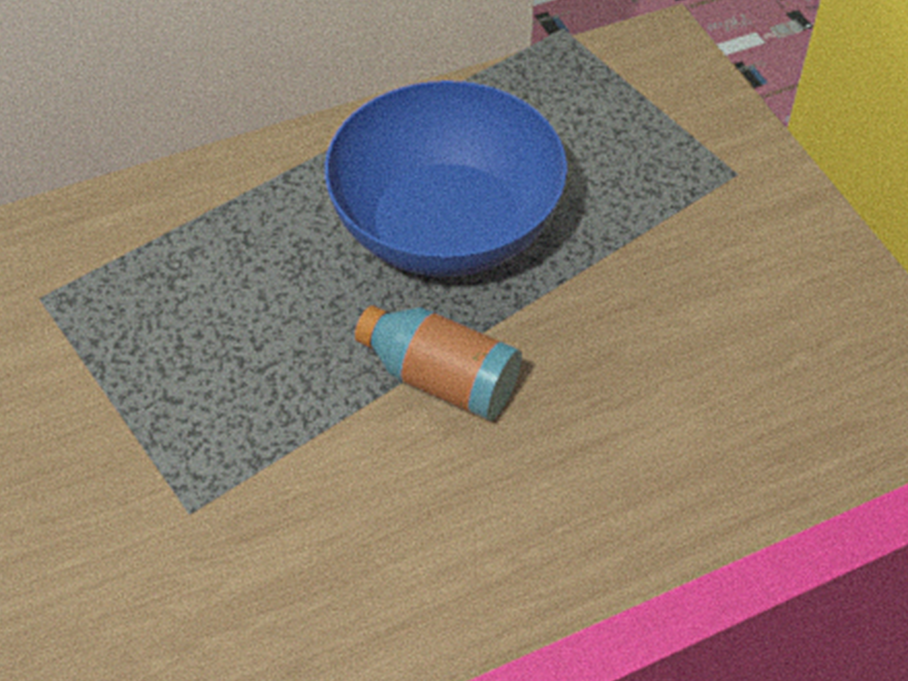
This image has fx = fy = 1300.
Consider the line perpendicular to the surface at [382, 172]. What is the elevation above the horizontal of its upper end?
Roughly 44 deg.
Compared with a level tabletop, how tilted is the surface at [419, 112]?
Roughly 67 deg.
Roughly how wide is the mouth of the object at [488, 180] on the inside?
Roughly 19 centimetres.
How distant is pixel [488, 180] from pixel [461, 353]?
Roughly 22 centimetres.
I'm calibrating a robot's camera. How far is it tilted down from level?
Roughly 54 deg.
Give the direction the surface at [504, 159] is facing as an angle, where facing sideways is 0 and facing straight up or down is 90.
Roughly 42 deg.
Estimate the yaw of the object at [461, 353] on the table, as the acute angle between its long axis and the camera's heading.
Roughly 60 deg.
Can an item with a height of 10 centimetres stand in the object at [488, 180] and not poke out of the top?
No.
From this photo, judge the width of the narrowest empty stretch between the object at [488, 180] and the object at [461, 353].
Roughly 3 centimetres.
